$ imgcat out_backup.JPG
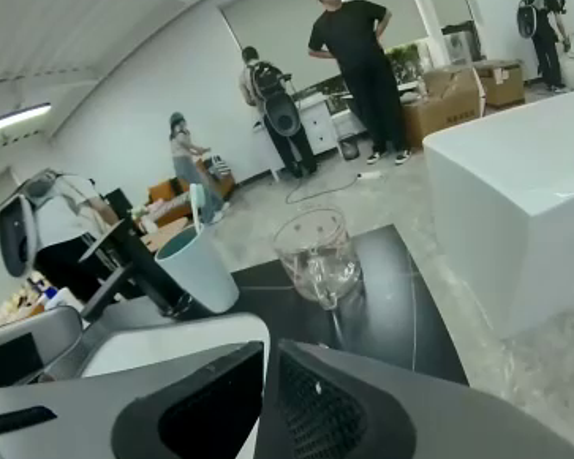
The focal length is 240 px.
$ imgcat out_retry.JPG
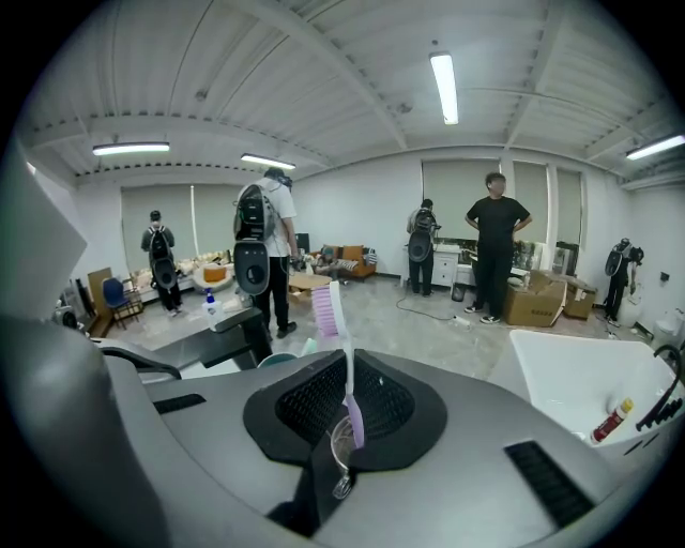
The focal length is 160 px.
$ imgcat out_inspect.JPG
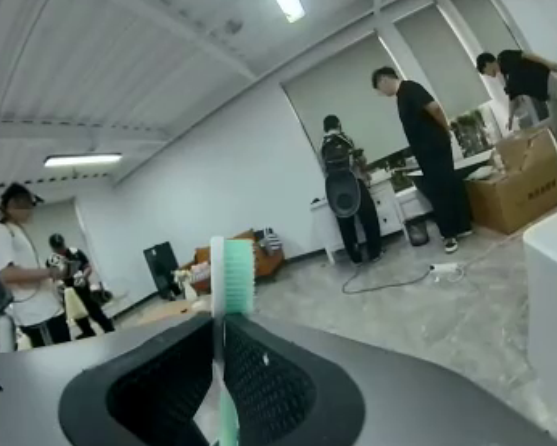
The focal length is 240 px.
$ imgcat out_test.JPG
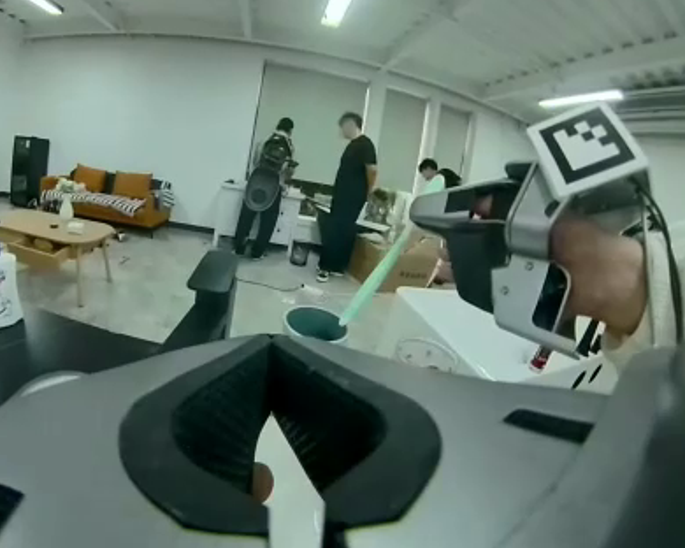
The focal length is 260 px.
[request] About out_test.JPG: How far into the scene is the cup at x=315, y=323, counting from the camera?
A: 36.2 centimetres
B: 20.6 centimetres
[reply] A
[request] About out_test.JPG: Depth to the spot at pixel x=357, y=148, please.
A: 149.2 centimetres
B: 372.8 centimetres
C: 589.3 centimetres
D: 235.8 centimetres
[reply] D
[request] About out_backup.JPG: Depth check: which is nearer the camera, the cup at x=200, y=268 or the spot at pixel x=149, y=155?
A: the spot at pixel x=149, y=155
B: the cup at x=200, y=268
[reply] B
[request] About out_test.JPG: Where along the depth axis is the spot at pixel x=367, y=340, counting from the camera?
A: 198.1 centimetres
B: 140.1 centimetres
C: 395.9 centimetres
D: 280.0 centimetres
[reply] A
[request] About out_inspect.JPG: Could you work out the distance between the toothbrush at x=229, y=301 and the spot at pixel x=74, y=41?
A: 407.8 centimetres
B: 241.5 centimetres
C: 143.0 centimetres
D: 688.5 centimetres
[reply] B
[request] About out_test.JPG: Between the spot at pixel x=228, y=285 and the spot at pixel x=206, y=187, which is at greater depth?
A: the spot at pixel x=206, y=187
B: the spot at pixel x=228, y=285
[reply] A
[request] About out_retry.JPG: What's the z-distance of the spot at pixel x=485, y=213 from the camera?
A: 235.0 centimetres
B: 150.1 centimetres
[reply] B
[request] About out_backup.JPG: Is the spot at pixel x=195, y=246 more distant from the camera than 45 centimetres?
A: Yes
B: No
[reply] B
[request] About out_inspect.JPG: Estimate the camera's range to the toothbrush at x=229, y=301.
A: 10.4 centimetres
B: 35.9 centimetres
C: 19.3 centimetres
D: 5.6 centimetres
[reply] A
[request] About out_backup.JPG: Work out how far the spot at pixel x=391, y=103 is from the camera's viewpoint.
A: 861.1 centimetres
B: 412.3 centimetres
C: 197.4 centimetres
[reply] C
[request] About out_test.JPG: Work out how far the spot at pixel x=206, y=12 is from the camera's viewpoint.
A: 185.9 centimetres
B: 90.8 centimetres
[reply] A
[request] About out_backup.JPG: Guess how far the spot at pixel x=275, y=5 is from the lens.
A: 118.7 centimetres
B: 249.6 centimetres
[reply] B
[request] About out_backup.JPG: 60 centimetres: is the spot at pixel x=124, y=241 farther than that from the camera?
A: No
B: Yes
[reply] A
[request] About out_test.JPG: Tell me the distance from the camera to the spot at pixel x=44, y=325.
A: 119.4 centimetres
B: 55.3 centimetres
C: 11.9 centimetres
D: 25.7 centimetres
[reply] D
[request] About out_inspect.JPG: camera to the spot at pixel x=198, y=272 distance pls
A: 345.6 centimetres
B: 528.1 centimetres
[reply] A
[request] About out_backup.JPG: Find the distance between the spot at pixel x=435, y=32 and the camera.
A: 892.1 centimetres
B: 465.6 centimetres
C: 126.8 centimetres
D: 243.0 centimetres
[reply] D
